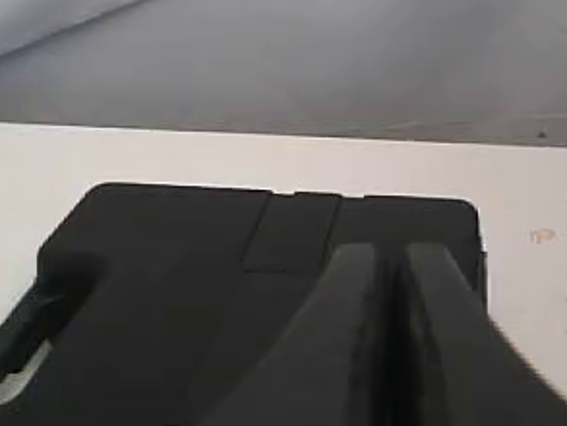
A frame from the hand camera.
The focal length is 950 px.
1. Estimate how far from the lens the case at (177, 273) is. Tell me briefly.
Roughly 45.4 cm from the viewpoint.
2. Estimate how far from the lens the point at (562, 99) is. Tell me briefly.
Roughly 96.1 cm from the viewpoint.
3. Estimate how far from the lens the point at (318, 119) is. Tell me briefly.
Roughly 101.4 cm from the viewpoint.
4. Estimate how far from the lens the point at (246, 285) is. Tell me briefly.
Roughly 44.2 cm from the viewpoint.
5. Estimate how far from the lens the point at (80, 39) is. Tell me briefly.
Roughly 100.2 cm from the viewpoint.
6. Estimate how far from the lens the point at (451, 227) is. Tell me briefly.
Roughly 48.9 cm from the viewpoint.
